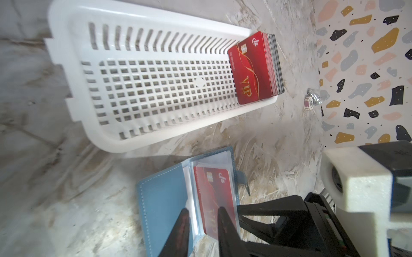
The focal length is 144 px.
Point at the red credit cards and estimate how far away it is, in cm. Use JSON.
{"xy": [256, 66], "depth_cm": 21.2}
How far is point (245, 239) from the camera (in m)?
0.26
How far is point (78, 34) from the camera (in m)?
0.12
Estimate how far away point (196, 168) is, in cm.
18.2
